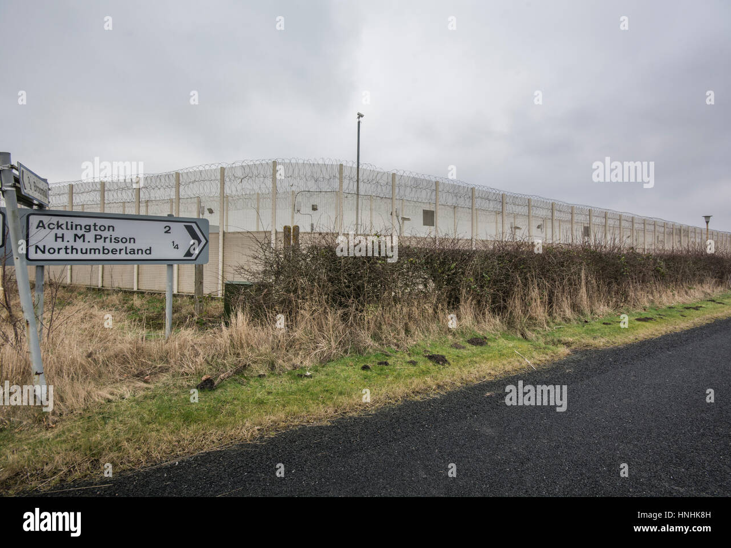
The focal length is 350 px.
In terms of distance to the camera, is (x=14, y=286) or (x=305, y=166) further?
(x=305, y=166)

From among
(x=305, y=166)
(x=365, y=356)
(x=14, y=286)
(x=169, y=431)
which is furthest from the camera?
(x=305, y=166)

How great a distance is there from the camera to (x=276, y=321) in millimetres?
5651

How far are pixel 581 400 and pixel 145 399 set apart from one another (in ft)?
14.7

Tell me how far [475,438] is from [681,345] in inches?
235

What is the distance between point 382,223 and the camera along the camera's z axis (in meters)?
13.8

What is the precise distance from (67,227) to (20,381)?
171 centimetres

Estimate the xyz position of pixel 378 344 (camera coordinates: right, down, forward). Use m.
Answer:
(0.21, 1.09, 5.53)

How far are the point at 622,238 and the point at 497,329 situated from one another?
2324 cm

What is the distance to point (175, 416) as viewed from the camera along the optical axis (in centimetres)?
314

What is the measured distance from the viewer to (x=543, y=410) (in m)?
3.50

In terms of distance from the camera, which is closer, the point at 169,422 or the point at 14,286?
the point at 169,422

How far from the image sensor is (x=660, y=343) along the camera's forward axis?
21.6 feet

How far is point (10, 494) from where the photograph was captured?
85.7 inches

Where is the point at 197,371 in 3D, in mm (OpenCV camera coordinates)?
(-1983, 1154, 4200)

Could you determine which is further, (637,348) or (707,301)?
(707,301)

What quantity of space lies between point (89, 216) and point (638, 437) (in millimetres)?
6151

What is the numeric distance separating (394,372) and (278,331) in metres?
1.92

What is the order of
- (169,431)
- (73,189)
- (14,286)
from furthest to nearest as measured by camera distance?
(73,189), (14,286), (169,431)

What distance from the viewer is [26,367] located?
3.61 m

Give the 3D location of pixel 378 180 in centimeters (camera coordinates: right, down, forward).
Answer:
(48, -341, 1300)

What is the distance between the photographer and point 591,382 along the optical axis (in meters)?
4.35
